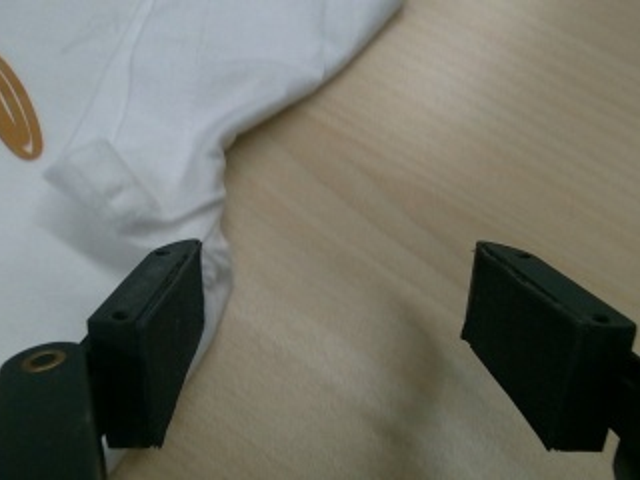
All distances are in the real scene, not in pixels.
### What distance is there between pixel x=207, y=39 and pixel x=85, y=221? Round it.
8 cm

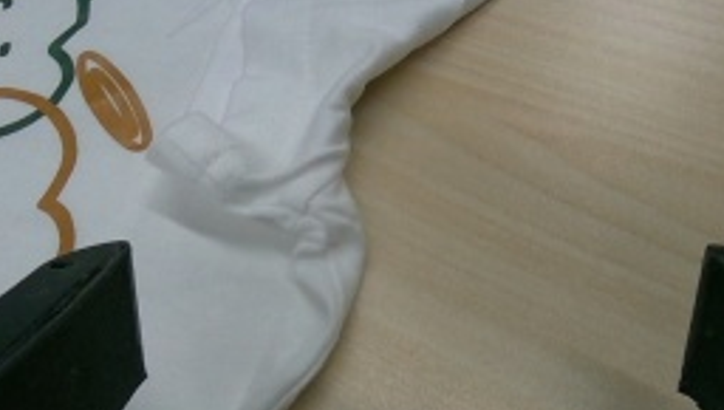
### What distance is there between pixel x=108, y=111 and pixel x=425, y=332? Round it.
10 cm

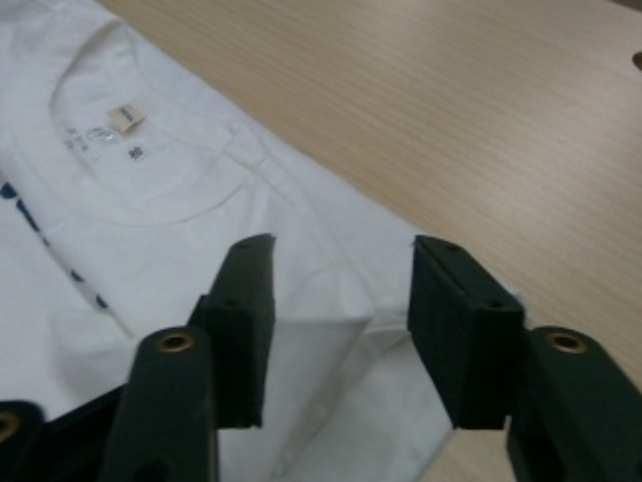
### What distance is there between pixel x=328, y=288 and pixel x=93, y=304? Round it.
9 cm

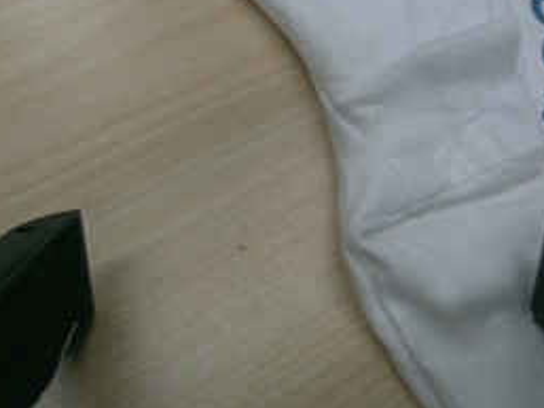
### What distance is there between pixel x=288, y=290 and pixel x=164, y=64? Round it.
7 cm

